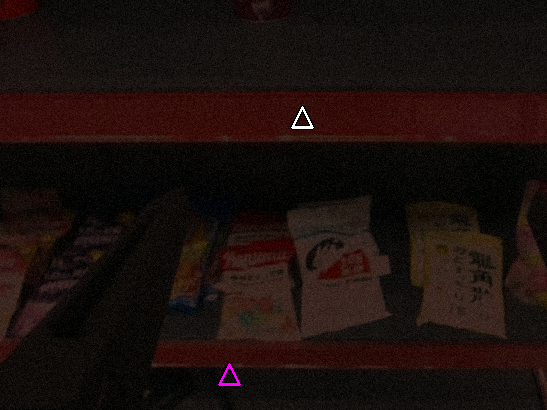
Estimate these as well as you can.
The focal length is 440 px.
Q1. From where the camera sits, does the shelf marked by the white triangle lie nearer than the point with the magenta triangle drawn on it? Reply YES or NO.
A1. YES.

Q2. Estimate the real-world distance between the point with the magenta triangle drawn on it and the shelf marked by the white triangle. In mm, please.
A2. 816 mm.

